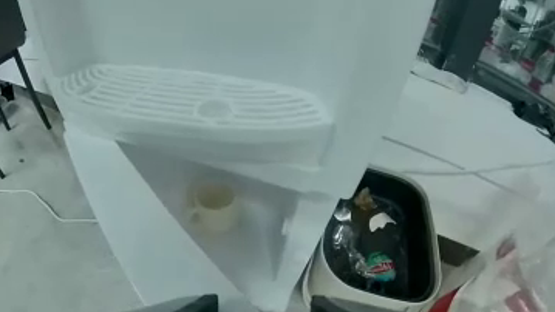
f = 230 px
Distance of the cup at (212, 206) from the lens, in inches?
16.5 in.
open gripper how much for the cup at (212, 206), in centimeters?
9.1 cm.
